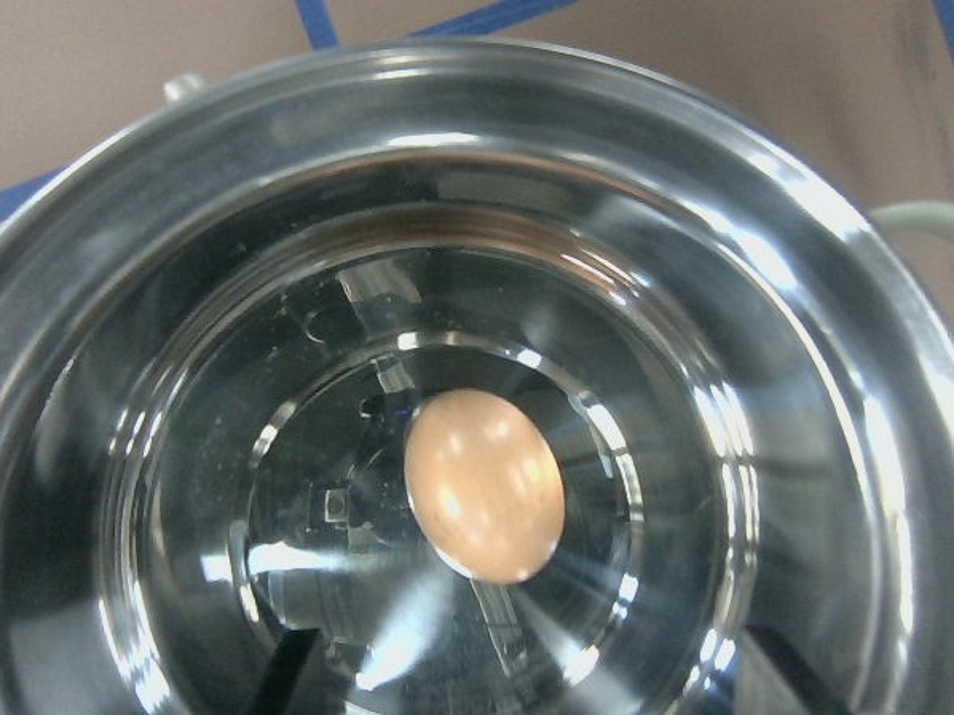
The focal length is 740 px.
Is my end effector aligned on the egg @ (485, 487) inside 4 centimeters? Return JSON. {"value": true}
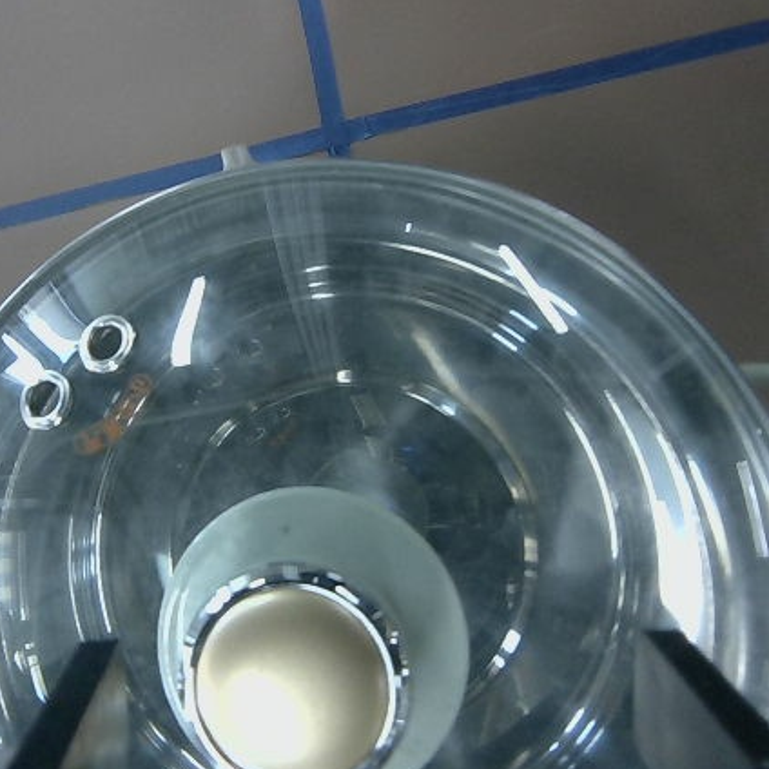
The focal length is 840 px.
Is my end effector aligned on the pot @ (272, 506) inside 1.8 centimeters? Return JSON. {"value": false}
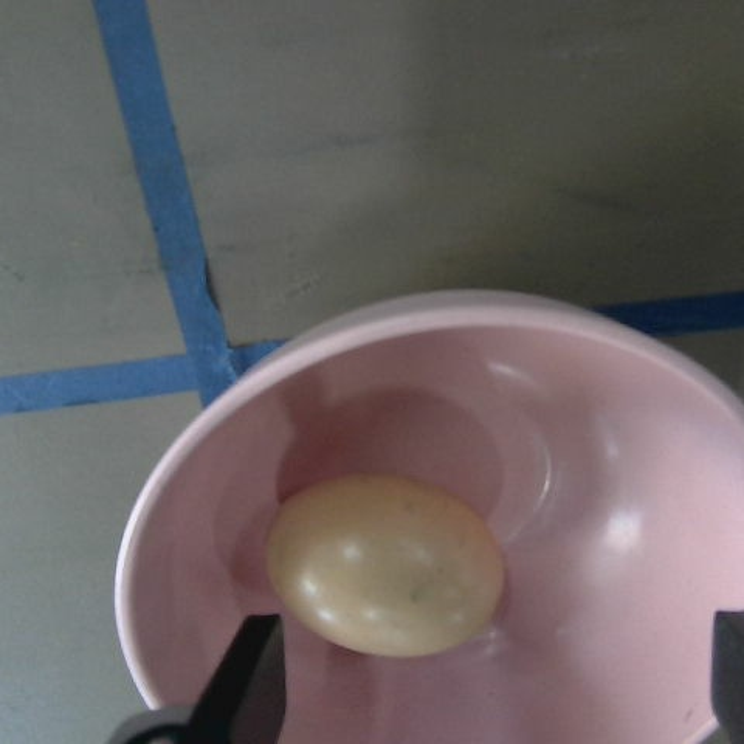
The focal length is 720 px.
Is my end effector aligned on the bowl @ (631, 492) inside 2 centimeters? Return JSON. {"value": false}
